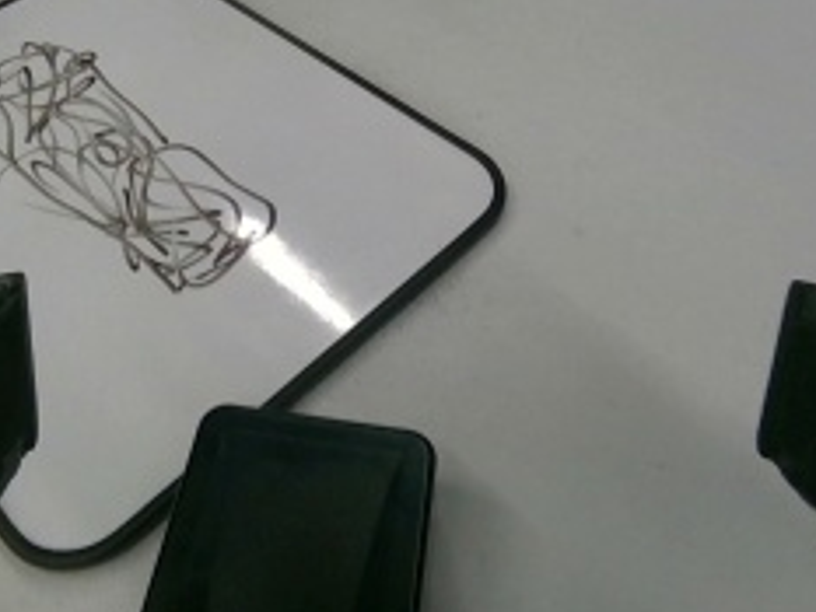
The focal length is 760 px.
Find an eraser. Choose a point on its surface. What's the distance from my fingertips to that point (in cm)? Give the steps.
Where the fingertips would meet: pixel (377, 285), depth ≈ 11.2 cm
Eraser: pixel (285, 557), depth ≈ 13.7 cm
Ahead = object depth - fingertip depth = 13.7 - 11.2 = 2.5 cm
Right of the fingertips ≈ -1.5 cm
Down from the fingertips ≈ 5.1 cm
Total distance = √(ahead² + right² + down²) = √(2.5² + (-1.5)² + 5.1²) = 5.9 cm
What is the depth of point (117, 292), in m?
0.206
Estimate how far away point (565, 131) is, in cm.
23.5
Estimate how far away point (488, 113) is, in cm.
24.2
